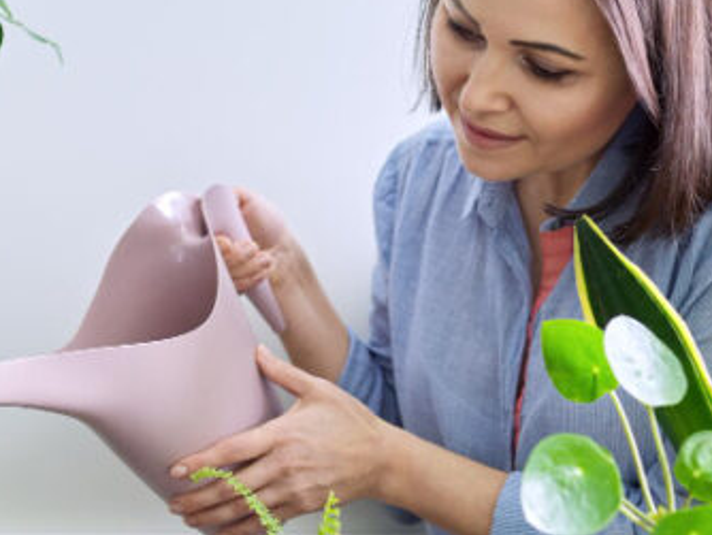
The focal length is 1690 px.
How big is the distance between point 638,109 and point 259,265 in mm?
350

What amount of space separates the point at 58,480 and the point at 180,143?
13.9 inches

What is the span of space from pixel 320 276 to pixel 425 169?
170 mm

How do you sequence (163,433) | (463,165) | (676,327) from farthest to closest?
(463,165) > (163,433) > (676,327)

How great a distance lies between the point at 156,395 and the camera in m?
1.21

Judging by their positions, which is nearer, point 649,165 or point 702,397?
point 702,397

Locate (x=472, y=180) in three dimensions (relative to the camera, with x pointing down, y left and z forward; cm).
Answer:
(-8, -11, 158)

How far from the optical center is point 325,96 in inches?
66.1

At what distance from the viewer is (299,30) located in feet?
5.48

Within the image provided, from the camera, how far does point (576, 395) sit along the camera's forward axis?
92 cm

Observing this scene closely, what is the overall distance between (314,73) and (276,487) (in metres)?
0.50

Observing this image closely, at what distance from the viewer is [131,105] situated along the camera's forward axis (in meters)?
1.65

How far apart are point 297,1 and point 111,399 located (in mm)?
617

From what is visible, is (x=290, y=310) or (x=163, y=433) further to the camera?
(x=290, y=310)

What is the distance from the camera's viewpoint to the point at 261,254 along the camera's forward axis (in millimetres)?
1497

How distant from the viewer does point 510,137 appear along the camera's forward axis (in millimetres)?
1373

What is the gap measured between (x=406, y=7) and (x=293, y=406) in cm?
48

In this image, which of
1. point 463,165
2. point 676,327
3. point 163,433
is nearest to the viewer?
point 676,327

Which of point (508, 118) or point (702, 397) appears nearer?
point (702, 397)

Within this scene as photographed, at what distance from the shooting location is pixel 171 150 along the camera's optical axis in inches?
65.3

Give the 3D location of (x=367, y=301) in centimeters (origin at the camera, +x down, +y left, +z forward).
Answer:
(3, -1, 172)

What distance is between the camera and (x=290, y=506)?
135 centimetres

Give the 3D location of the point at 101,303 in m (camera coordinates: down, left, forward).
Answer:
(0.03, 0.21, 1.39)
